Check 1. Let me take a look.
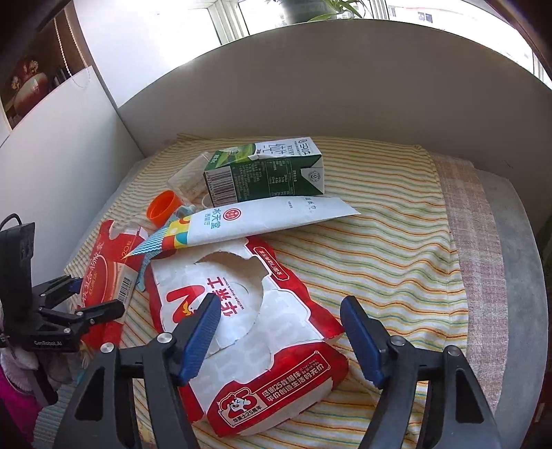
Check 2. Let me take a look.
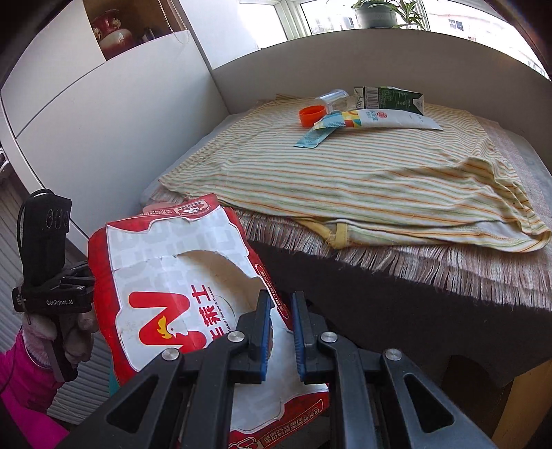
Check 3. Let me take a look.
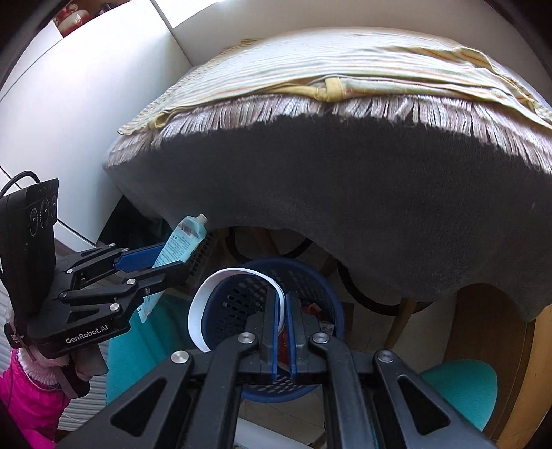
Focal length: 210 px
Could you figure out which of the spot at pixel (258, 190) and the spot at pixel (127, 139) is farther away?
The spot at pixel (127, 139).

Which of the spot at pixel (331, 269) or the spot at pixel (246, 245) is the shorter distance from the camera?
The spot at pixel (331, 269).

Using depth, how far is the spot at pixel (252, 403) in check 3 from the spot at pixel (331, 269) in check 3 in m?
~0.573 m.

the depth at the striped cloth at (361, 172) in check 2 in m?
~0.194 m.

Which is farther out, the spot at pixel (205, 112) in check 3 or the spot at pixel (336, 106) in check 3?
The spot at pixel (205, 112) in check 3.

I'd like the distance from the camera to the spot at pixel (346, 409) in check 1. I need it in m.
~0.093 m.

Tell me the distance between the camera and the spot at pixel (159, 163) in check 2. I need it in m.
~0.508 m.

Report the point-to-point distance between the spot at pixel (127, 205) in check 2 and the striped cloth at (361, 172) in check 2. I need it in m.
~0.548 m.

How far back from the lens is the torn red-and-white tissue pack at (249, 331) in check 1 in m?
~0.109 m.

